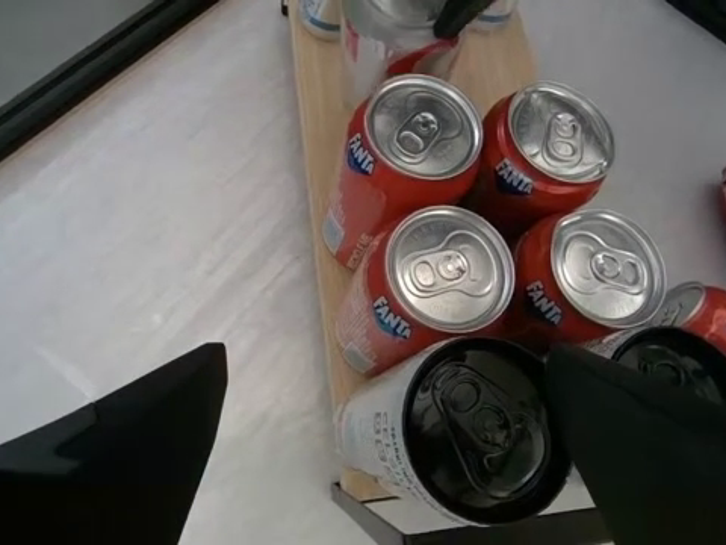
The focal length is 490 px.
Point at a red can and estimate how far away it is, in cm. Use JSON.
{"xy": [409, 171], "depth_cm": 20.8}
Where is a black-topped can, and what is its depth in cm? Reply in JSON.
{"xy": [445, 429], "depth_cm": 14.5}
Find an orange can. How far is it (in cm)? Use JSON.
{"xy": [590, 292], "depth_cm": 20.1}
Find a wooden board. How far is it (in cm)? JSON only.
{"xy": [495, 67], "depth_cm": 39.2}
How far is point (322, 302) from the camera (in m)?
0.313
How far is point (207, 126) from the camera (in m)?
0.385
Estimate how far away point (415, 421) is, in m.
0.146
